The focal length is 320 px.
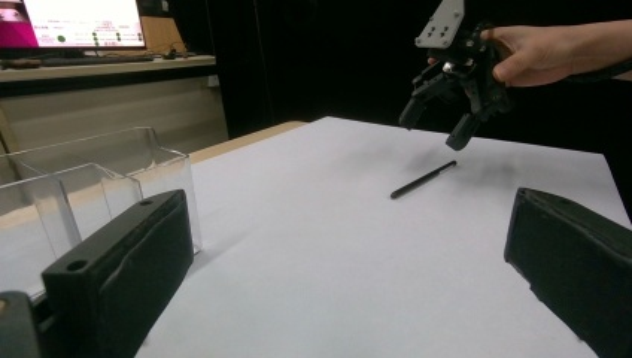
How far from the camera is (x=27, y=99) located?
1188mm

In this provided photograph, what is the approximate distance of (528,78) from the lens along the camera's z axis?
0.38 metres

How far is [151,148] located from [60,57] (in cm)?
177.3

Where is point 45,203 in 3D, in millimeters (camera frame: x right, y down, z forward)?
(-146, 13, 173)

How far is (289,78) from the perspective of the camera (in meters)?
1.69

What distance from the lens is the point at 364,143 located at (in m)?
0.56

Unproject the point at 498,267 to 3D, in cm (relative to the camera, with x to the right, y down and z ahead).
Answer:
(14.9, 7.2, 26.3)

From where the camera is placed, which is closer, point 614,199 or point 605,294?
point 605,294

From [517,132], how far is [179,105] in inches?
62.97

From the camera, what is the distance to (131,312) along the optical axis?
0.06 meters

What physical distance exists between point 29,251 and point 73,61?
169.5cm

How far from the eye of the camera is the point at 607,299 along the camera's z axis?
6.2 centimetres

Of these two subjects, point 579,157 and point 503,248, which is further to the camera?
point 579,157

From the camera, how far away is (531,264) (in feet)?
0.26

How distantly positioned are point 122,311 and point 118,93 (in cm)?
171.8

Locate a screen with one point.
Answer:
[70,23]

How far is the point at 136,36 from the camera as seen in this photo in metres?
1.81

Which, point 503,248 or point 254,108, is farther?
point 254,108
